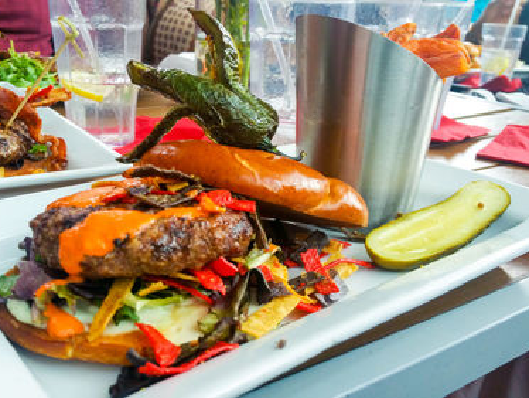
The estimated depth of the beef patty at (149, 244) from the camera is 31 cm.
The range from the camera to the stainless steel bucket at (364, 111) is 42 cm.
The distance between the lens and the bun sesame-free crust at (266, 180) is 37 cm.
